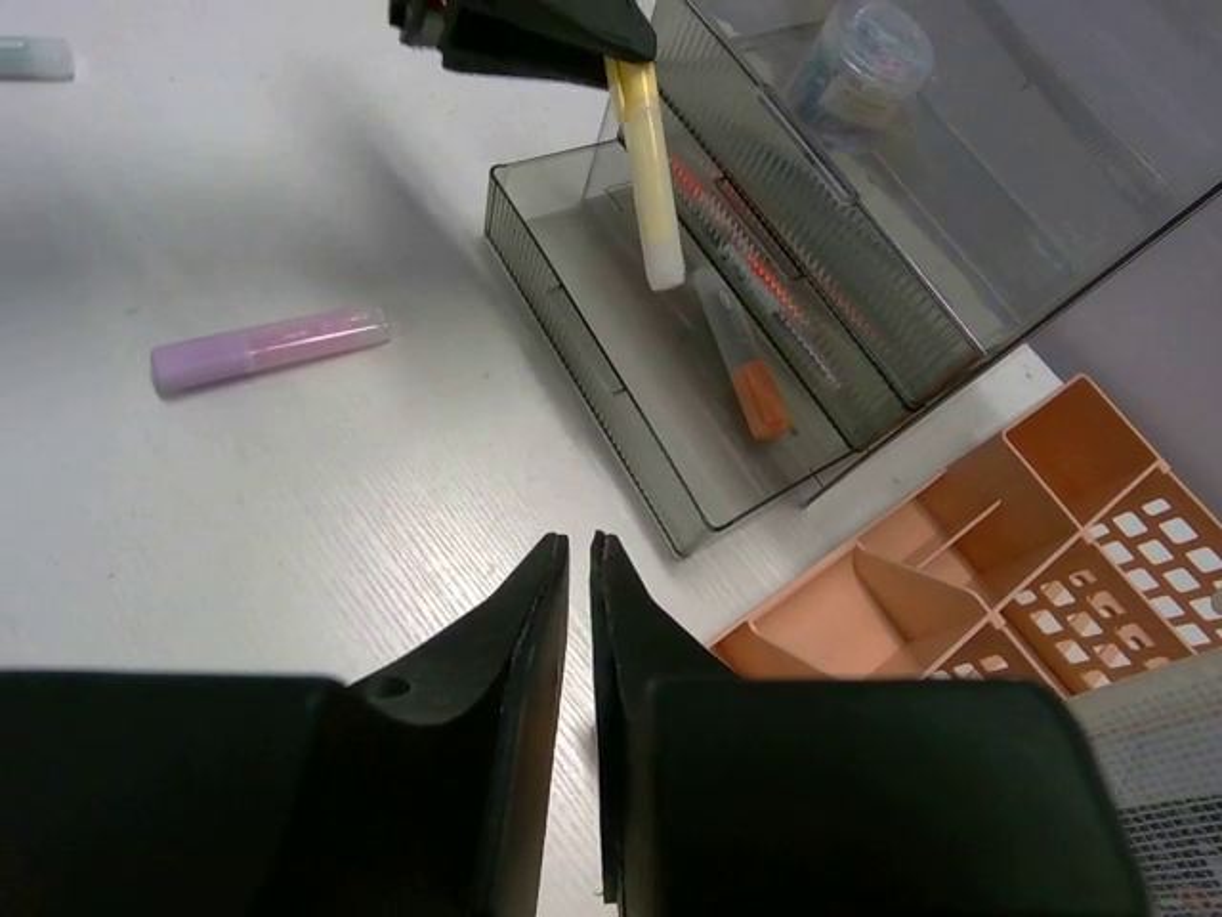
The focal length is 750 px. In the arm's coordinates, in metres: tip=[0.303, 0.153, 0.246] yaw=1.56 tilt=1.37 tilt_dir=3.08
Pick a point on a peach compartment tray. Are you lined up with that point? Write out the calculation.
Peach compartment tray: at (917, 595)
Spot straight below the gripper: (476, 725)
Gap right in the image ≈ 0.205 m
Gap up in the image ≈ 0.062 m
Image right, in the arm's axes = (cos(yaw), sin(yaw)) = (cos(1.56), sin(1.56)) = (0.011, 1.000)
Image up, in the arm's axes = (-sin(yaw), cos(yaw)) = (-1.000, 0.011)
Move = gap right × image right + gap up × image up = 0.205 × (0.011, 1.000) + 0.062 × (-1.000, 0.011) = (-0.060, 0.206) m
New position = tip + move = (0.303, 0.153) + (-0.060, 0.206) = (0.243, 0.359) m
Length of the move = √((-0.060)² + 0.206²) = 0.215 m
Lined up (within 0.02 m)? 0.215 ≥ 0.02, so no
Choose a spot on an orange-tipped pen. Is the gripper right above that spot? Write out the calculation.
Orange-tipped pen: at (749, 383)
Spot straight below the gripper: (476, 725)
Gap right in the image ≈ 0.139 m
Gap up in the image ≈ 0.195 m
Image right, in the arm's axes = (cos(yaw), sin(yaw)) = (cos(1.56), sin(1.56)) = (0.011, 1.000)
Image up, in the arm's axes = (-sin(yaw), cos(yaw)) = (-1.000, 0.011)
Move = gap right × image right + gap up × image up = 0.139 × (0.011, 1.000) + 0.195 × (-1.000, 0.011) = (-0.193, 0.141) m
New position = tip + move = (0.303, 0.153) + (-0.193, 0.141) = (0.110, 0.294) m
Length of the move = √((-0.193)² + 0.141²) = 0.239 m
Lined up (within 0.02 m)? 0.239 ≥ 0.02, so no
